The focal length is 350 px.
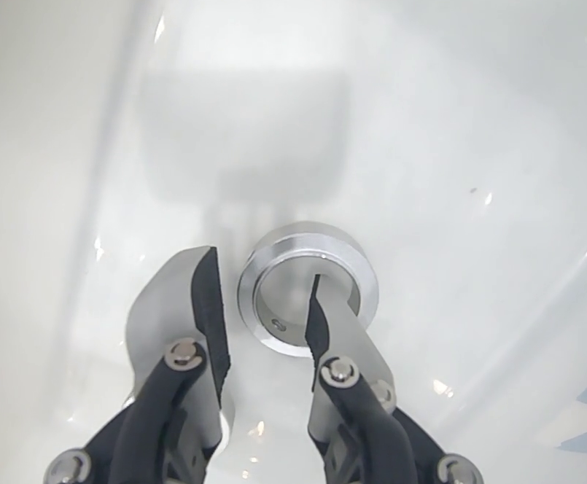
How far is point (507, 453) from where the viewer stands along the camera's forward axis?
0.170 metres

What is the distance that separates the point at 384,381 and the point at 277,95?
0.093 metres

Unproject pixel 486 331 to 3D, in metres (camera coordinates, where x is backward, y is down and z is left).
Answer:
(-0.146, 0.037, -0.080)

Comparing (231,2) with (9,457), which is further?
(9,457)

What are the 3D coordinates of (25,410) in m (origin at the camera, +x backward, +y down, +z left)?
(-0.157, 0.086, 0.139)

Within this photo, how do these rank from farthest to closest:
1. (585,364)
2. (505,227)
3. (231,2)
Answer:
(585,364) > (505,227) > (231,2)

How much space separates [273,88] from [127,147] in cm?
5.3

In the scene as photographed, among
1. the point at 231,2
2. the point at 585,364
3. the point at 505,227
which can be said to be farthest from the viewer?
the point at 585,364

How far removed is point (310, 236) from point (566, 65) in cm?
9.6

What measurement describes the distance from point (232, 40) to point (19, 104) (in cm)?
7.7

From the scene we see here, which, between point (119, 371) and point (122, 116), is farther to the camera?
point (119, 371)

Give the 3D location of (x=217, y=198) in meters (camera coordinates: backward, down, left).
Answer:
(-0.127, -0.016, 0.027)

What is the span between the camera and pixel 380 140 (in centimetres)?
12.2

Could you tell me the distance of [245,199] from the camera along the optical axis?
12.7cm

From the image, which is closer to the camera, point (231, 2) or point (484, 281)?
point (231, 2)

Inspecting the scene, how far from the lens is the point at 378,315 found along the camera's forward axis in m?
0.143

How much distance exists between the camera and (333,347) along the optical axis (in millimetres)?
96

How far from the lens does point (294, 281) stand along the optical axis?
0.135 metres

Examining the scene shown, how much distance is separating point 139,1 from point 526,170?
0.137 meters

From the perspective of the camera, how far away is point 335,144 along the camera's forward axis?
0.123 metres

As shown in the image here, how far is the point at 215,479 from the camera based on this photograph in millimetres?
174

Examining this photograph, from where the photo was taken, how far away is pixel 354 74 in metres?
0.116

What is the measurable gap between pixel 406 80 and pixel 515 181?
0.052 meters
